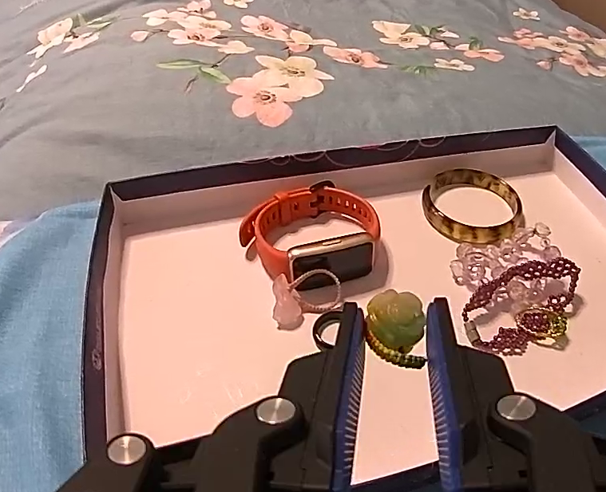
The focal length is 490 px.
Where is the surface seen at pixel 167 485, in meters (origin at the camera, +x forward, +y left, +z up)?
(0.076, 0.025, -0.041)

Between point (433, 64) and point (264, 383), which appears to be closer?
point (264, 383)

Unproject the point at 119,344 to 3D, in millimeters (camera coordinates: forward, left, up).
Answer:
(224, 90, -49)

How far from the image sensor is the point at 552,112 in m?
0.54

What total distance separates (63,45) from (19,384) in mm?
589

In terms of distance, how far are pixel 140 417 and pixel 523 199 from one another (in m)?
0.26

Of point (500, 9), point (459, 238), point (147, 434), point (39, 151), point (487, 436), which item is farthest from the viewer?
point (500, 9)

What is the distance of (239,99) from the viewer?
1.612ft

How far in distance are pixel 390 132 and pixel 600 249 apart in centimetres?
26.9

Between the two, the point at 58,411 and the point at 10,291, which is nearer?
the point at 58,411

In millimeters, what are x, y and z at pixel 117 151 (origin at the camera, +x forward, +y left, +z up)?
(444, 181, 85)

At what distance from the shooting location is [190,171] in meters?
0.27

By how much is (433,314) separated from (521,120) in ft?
1.57

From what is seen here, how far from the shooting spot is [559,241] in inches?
10.47

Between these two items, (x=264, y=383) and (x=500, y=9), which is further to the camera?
(x=500, y=9)

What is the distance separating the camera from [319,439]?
8.2 centimetres

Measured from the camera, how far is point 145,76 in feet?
1.67

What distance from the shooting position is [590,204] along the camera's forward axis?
0.28 metres

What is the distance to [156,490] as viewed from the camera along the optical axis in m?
0.07

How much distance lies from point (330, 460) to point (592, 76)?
78.7 centimetres

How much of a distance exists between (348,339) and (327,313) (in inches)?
4.84

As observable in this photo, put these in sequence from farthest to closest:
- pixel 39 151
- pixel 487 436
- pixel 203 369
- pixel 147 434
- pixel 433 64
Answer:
pixel 433 64 > pixel 39 151 > pixel 203 369 > pixel 147 434 > pixel 487 436

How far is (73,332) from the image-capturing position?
0.748 ft
